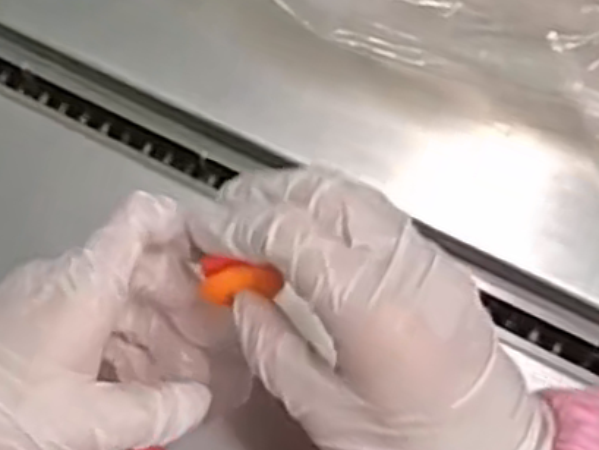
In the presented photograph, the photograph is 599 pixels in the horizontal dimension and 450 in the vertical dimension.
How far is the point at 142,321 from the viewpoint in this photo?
1.179 feet

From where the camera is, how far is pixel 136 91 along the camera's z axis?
0.49m

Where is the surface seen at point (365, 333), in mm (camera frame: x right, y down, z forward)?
(18, 31, 278)

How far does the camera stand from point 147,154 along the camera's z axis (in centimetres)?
50.0

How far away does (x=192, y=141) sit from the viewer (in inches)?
19.34

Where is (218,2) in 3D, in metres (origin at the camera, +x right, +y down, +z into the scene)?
(-0.040, -0.109, 0.466)

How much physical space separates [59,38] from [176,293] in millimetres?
205

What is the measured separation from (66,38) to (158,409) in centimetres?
24.9

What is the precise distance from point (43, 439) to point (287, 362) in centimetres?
8.0

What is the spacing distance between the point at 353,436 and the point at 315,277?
5.1 cm

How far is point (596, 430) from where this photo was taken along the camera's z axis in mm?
303

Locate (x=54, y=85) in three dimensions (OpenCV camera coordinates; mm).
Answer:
(-130, -74, 498)

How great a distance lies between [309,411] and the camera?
29.9 centimetres

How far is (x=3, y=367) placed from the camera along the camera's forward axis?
0.29m

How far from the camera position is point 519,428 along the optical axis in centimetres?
29.8

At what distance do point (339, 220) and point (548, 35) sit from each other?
0.17 m

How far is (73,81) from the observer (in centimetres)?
49.7

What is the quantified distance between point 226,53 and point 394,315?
233 millimetres
